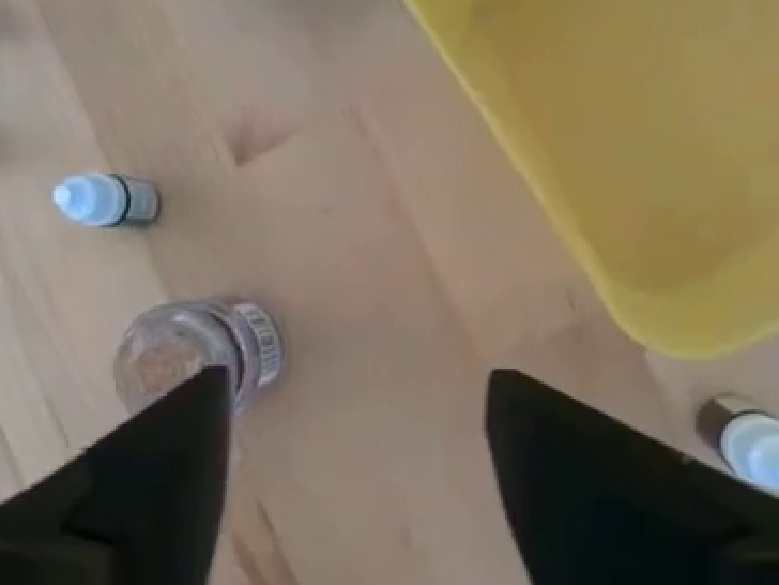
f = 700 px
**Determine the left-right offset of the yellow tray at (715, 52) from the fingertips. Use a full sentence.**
The off-center distance of the yellow tray at (715, 52) from the gripper centerline is 114 millimetres to the right.

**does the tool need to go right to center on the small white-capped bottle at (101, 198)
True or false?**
false

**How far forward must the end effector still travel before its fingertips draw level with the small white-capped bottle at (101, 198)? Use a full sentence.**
Moving straight along its axis, the tool tip reaches the level of the small white-capped bottle at (101, 198) after 127 millimetres.

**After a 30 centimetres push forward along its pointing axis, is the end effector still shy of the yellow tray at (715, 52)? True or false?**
false

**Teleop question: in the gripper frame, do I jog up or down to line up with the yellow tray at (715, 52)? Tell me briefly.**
Move up.

